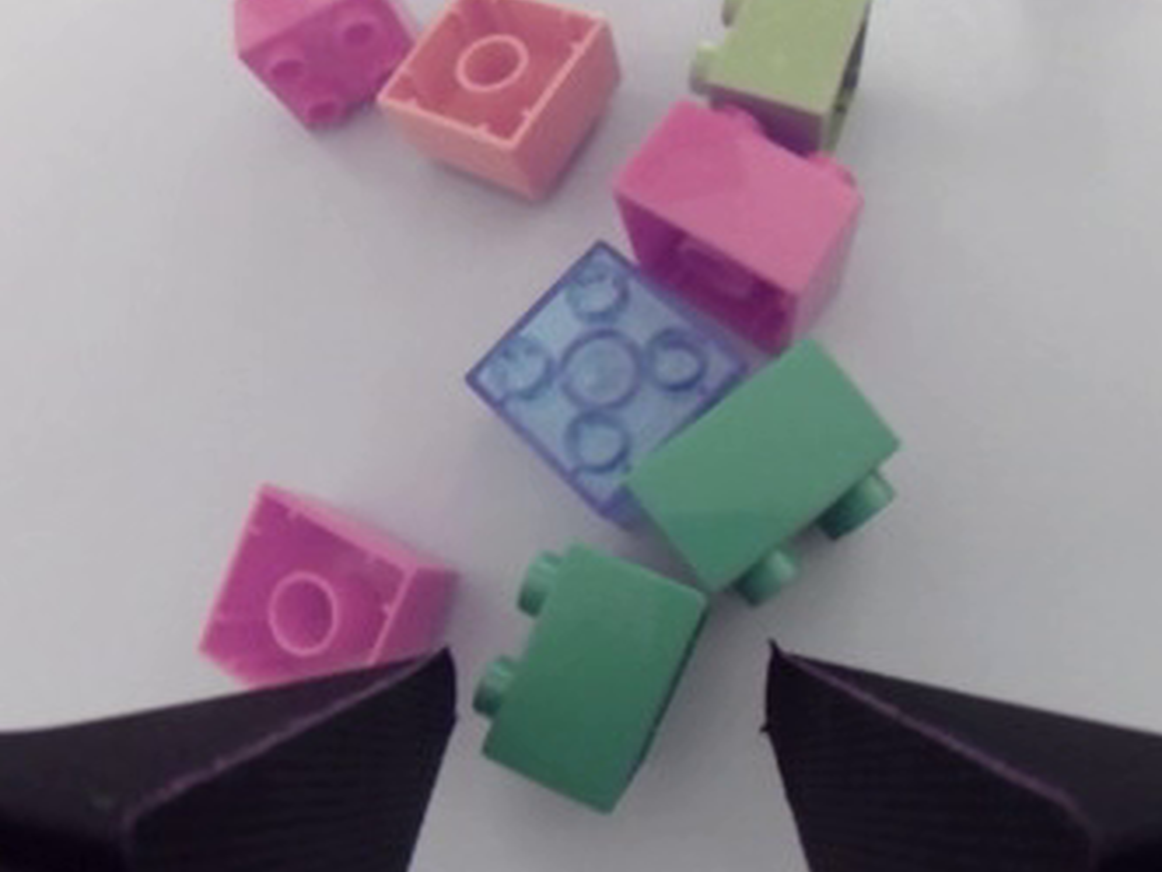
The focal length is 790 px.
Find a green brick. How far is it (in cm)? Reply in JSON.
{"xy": [582, 681], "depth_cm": 9.8}
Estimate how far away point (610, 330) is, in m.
0.118
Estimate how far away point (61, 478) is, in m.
0.155
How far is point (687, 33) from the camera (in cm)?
14.6
